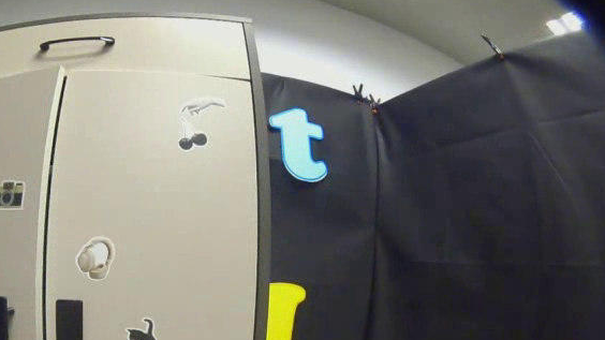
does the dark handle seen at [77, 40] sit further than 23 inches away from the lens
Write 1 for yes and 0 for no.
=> 0
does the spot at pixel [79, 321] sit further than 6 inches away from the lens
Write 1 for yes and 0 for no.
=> 1
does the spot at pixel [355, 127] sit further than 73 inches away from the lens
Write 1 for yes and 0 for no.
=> 0
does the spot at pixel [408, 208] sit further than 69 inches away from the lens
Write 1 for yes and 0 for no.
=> 0
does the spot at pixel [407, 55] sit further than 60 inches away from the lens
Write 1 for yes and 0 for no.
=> 1
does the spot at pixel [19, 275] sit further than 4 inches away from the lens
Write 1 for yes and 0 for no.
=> 1
